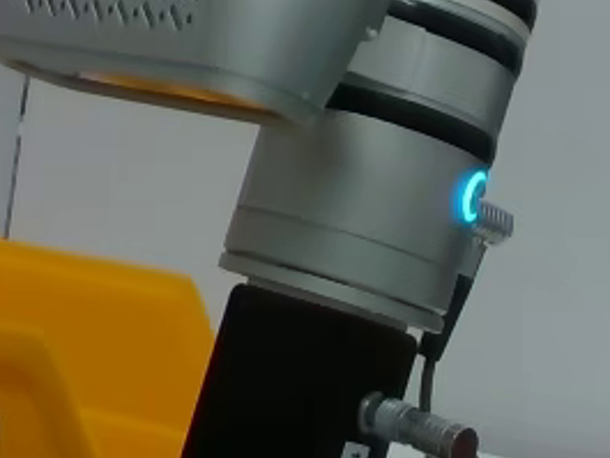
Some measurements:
<question>How much farther off is the spot at pixel (x=61, y=300) than the spot at pixel (x=245, y=415) in centimeters?</question>
<answer>About 23.1 centimetres.</answer>
<question>30 centimetres: is the spot at pixel (x=132, y=371) farther than that from the camera? (yes/no)</question>
<answer>Yes.</answer>
<question>So which is further, the spot at pixel (x=445, y=35) or the spot at pixel (x=229, y=136)?</question>
<answer>The spot at pixel (x=229, y=136).</answer>
<question>Estimate how far the spot at pixel (x=268, y=422) lies from the spot at pixel (x=245, y=415) in the physical scene. Give it in centimeters.</question>
<answer>About 0.6 centimetres.</answer>
<question>What's the depth of the spot at pixel (x=360, y=330) in this frame in centimeters?</question>
<answer>About 31.6 centimetres.</answer>
<question>Distance of the spot at pixel (x=268, y=422) from the lens in centimeters?</question>
<answer>About 31.7 centimetres.</answer>
<question>how far apart the spot at pixel (x=61, y=300) and the spot at pixel (x=132, y=371)
Give it in centimeters.</question>
<answer>About 4.0 centimetres.</answer>
